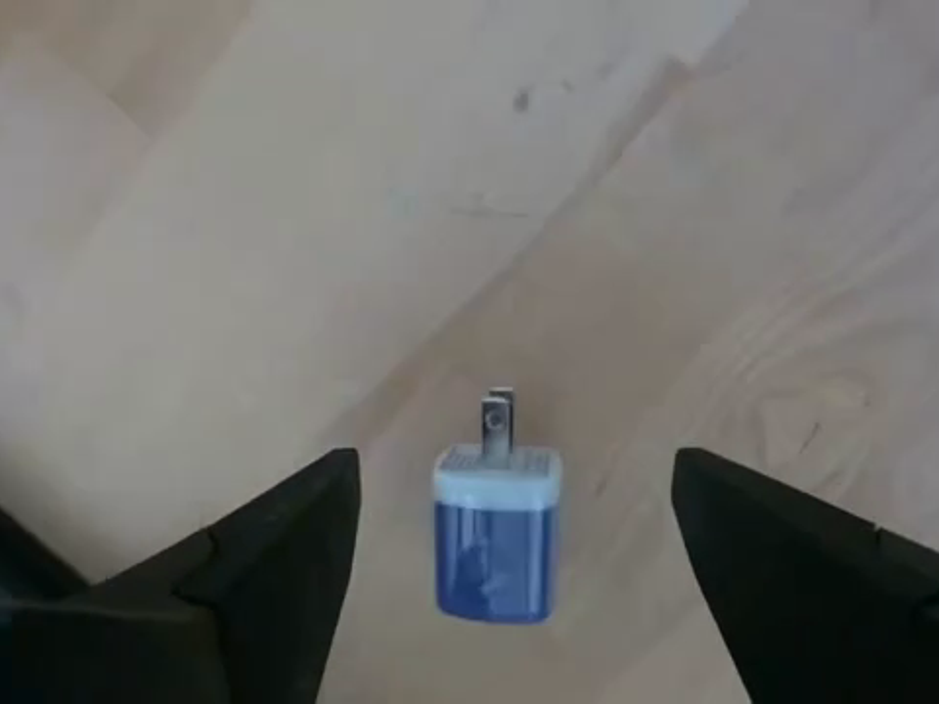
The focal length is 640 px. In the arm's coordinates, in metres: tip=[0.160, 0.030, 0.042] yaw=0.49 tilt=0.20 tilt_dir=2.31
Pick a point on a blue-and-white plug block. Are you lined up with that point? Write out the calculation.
Blue-and-white plug block: at (497, 538)
Where the gripper would land: (507, 412)
Offset right in the image: about -0.003 m
Offset up in the image: about -0.022 m
Image right, in the arm's axes = (cos(yaw), sin(yaw)) = (cos(0.49), sin(0.49)) = (0.882, 0.471)
Image up, in the arm's axes = (-sin(yaw), cos(yaw)) = (-0.471, 0.882)
Move = offset right * image right + offset up * image up = -0.003 * (0.882, 0.471) + (-0.022) * (-0.471, 0.882) = (0.008, -0.021) m
New position = tip + move = (0.160, 0.030) + (0.008, -0.021) = (0.168, 0.009) m
Distance to move = sqrt(0.008^2 + (-0.021)^2) = 0.022 m
Lined up (within 0.02 m)? 0.022 >= 0.02, so no
